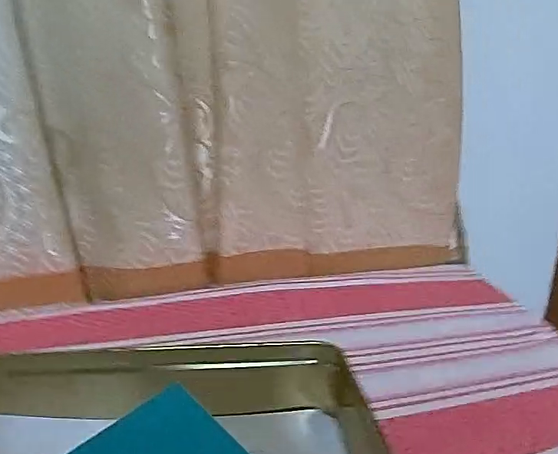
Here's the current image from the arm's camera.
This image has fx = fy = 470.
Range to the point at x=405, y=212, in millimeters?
I'd say 444 mm.

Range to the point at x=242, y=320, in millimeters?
I'd say 358 mm.

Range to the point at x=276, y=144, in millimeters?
I'd say 378 mm.

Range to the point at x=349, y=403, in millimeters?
I'd say 204 mm.

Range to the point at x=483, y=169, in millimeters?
I'd say 541 mm.

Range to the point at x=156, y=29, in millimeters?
I'd say 321 mm.

